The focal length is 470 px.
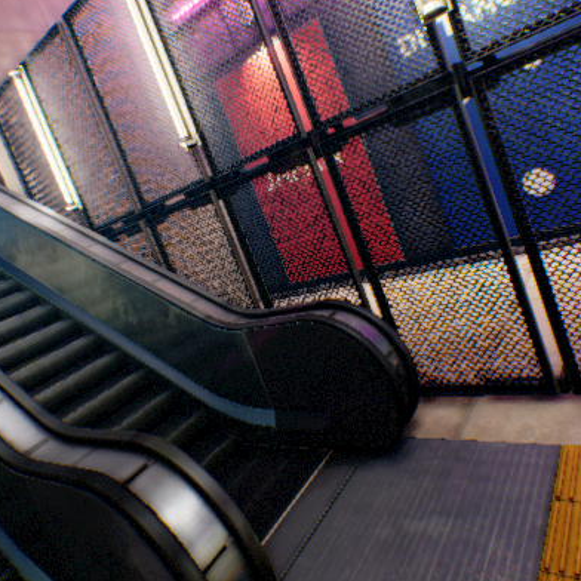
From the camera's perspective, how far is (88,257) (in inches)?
205

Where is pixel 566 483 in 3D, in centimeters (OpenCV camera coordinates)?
(160, 110, 296)

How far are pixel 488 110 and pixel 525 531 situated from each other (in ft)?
8.32

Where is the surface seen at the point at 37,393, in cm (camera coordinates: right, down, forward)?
(-254, 100, 481)

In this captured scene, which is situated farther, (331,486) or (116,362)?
(116,362)

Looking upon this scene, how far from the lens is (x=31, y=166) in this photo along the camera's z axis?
6.96 m

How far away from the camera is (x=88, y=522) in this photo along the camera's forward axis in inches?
97.8

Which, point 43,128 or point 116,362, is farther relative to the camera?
point 43,128

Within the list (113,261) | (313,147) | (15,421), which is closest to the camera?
(15,421)

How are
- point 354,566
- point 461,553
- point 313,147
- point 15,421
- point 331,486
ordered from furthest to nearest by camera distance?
point 313,147 > point 331,486 > point 15,421 > point 354,566 > point 461,553

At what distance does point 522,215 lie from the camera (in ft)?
10.8

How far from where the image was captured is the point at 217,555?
7.53 ft

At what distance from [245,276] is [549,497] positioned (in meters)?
3.13

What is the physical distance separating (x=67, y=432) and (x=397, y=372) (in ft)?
7.74

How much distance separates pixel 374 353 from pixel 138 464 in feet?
5.91

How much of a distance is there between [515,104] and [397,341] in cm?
452

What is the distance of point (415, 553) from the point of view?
9.52 feet

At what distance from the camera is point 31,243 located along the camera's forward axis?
5830mm

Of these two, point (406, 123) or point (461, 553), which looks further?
point (406, 123)

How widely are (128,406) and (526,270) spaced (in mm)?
5237

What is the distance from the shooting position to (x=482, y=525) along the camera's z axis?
2.91 metres

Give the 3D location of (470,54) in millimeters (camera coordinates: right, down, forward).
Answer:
(1201, -1591, 3046)

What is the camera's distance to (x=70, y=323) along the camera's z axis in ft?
18.9
